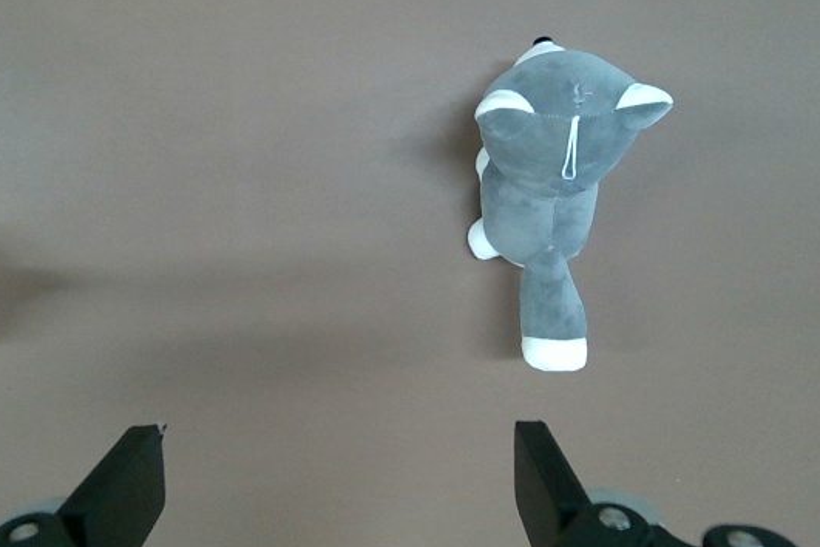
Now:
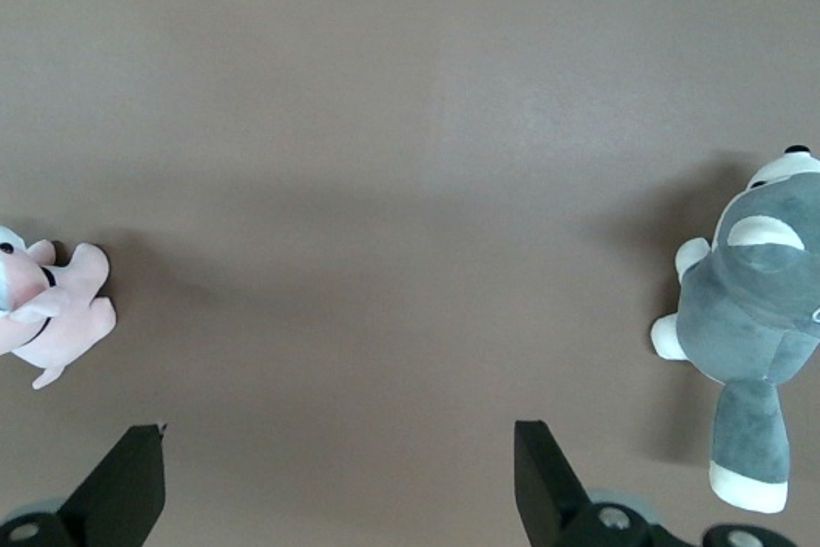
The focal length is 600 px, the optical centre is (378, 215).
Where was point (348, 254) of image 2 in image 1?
[176, 214]
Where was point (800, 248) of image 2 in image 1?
[530, 110]
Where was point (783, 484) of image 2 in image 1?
[580, 340]
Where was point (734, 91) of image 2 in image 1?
[498, 7]
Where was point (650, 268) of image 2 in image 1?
[457, 179]
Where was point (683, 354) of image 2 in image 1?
[493, 250]
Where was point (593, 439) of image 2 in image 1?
[436, 350]
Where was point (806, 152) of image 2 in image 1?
[549, 40]
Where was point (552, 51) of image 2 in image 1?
out of view
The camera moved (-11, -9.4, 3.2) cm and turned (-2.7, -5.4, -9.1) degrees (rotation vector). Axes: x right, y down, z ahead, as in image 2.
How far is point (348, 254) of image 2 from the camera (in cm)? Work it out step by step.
In image 1: (176, 214)
Lens distortion: small
With the camera's turn undone = (176, 214) rotated by (2.7, 5.4, 9.1) degrees = (241, 159)
Shift in x = 241 - 348 = -107 px
Pixels from centre = 241 - 378 = -137 px
Depth = (focal length * move right - pixels from centre * move ahead) / shift = (600 * (-11) - (-137) * 3.2) / (-107) = (-6600 - (-438.4)) / (-107) = -6161.6 / (-107) = 57.6 cm
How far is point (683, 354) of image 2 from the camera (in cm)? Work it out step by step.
In image 1: (493, 250)
Lens distortion: small
With the camera's turn undone = (493, 250) rotated by (2.7, 5.4, 9.1) degrees = (547, 245)
Shift in x = 547 - 683 = -136 px
Pixels from centre = 547 - 378 = 169 px
Depth = (focal length * move right - pixels from centre * move ahead) / shift = (600 * (-11) - 169 * 3.2) / (-136) = (-6600 - 540.8) / (-136) = -7140.8 / (-136) = 52.5 cm
